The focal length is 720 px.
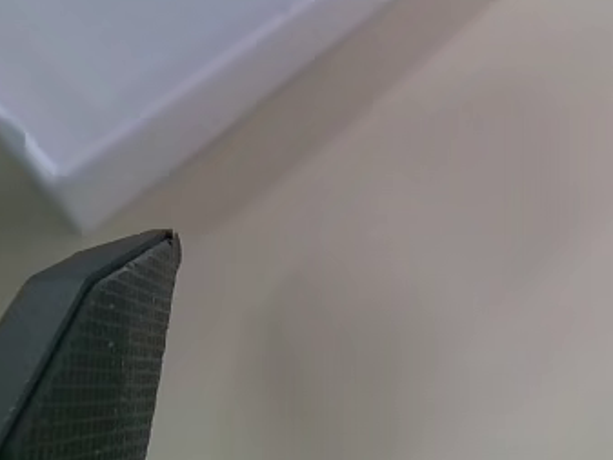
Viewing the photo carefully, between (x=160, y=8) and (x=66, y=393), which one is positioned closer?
(x=66, y=393)

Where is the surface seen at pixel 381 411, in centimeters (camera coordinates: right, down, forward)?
(1.4, 3.4, 13.4)

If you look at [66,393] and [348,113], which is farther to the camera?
[348,113]

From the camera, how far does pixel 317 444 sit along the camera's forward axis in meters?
0.13

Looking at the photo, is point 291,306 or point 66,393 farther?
point 291,306

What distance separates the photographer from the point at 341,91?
0.16m

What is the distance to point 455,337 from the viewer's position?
141mm

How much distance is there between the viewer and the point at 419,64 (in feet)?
0.53

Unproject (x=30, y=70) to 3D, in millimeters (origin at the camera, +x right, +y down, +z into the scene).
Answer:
(-56, -33, 148)

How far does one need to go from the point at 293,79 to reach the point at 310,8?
0.02 metres

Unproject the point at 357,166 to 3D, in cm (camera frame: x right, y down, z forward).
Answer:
(1.1, -1.4, 15.2)

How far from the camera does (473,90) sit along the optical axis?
6.40 inches

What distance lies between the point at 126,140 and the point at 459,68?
82mm

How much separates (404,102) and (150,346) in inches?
3.56

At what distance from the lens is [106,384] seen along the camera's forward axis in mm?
76

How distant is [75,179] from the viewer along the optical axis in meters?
0.12

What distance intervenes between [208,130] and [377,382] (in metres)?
0.06

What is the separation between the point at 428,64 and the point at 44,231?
0.09m

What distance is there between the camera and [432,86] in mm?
161

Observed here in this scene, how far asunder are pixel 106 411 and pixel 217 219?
69 millimetres

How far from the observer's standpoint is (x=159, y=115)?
12.4cm
